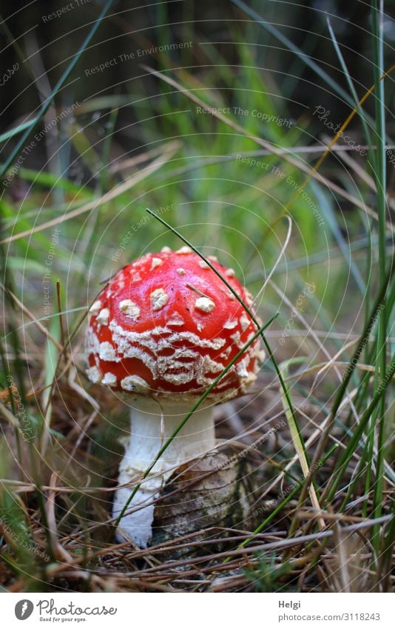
Can you tell me which is farther away, the white mushroom stem or the thin green stalk at column 240, row 301? Answer: white mushroom stem
the depth at pixel column 170, row 288? I need it in millimeters. No need to be exact. Leave out the unit. Answer: 219
How far does the camera sit from pixel column 144, row 456? I need it in millimeters. No need to be exact. Leave out the unit. Answer: 240
